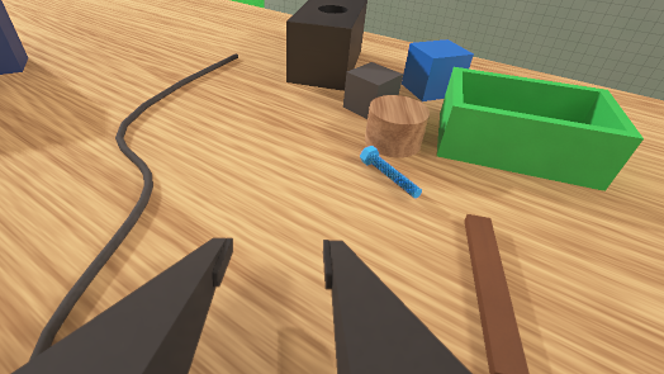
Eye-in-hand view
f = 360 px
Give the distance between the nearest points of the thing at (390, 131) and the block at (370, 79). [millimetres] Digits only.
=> 7
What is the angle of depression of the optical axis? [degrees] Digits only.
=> 41
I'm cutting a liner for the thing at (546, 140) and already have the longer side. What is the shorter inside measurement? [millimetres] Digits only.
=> 44
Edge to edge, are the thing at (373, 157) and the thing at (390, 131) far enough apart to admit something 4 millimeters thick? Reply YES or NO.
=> YES.
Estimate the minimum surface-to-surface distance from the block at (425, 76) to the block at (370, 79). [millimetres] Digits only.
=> 25
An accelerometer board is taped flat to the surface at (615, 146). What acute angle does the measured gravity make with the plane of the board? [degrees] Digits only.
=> 0
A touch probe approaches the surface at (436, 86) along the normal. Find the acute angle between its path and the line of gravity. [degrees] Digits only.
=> 90
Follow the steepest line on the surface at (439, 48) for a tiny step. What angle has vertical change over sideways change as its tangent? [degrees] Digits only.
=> 0
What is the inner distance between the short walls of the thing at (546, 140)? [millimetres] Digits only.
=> 75
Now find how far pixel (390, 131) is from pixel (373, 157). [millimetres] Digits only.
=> 18
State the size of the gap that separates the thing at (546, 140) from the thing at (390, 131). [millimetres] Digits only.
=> 9
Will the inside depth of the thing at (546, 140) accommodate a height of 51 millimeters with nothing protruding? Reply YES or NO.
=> NO.
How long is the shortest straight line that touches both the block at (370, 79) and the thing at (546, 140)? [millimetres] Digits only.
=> 29
